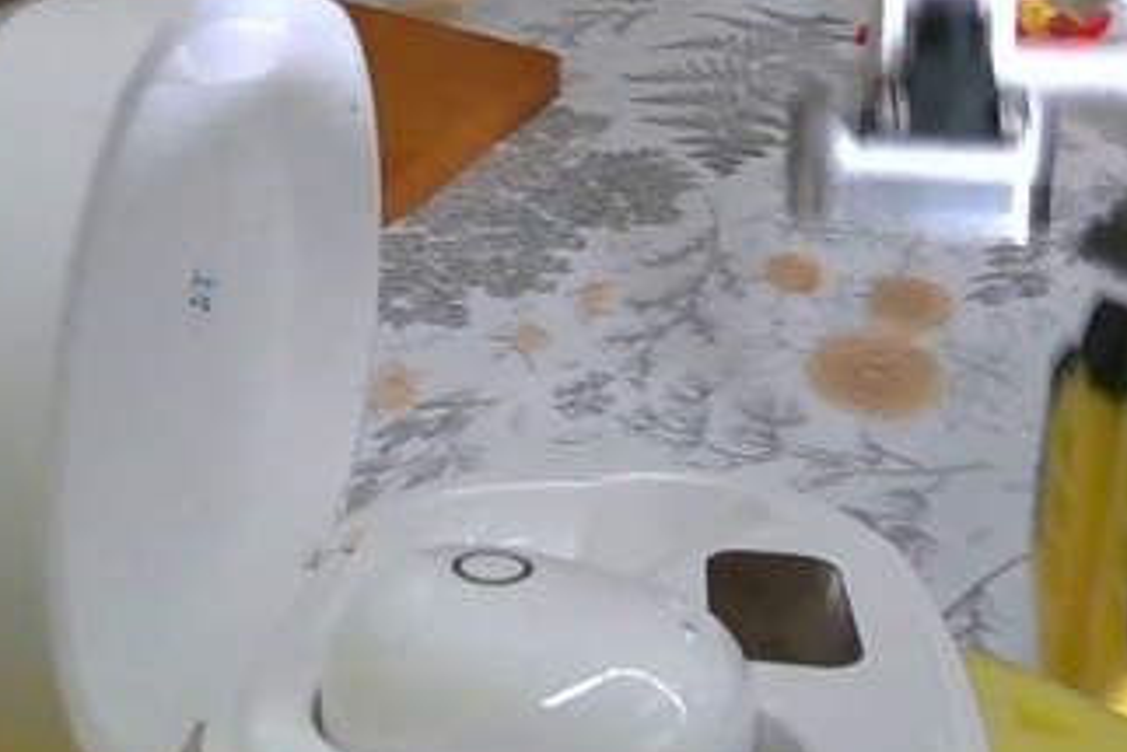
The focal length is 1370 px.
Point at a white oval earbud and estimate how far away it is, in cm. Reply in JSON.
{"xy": [554, 680], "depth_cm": 6.1}
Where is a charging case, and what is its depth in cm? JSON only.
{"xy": [127, 295], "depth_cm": 5.8}
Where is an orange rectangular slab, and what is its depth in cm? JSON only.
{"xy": [453, 92], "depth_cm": 52.1}
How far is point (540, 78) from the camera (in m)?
0.537
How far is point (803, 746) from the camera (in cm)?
6.3
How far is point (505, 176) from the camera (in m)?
0.503
